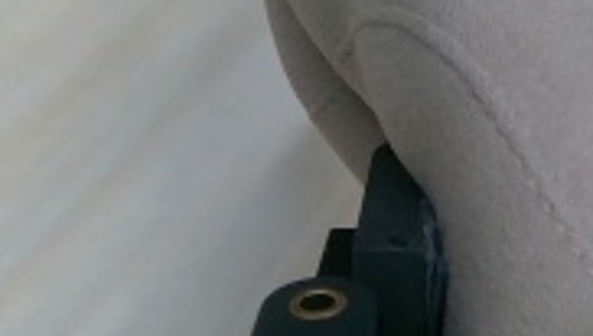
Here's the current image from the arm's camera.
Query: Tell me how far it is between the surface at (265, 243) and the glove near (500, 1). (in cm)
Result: Around 14.9cm.
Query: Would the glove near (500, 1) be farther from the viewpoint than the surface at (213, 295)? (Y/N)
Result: N.
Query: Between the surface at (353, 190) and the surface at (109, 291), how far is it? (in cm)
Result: Around 7.5cm.
